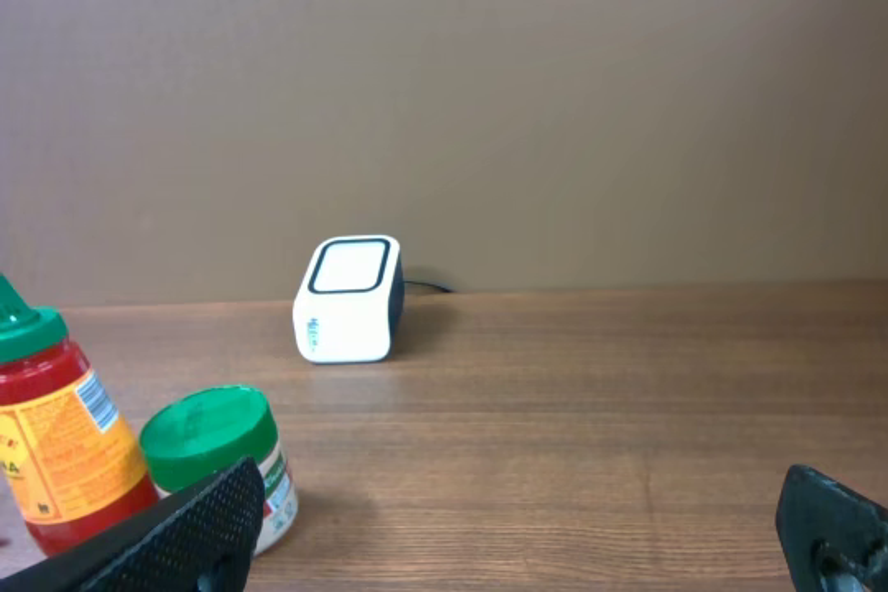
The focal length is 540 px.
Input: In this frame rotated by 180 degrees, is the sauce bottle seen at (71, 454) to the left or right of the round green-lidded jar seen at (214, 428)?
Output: Right
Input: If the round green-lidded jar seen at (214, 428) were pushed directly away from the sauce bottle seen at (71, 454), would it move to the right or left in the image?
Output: Right
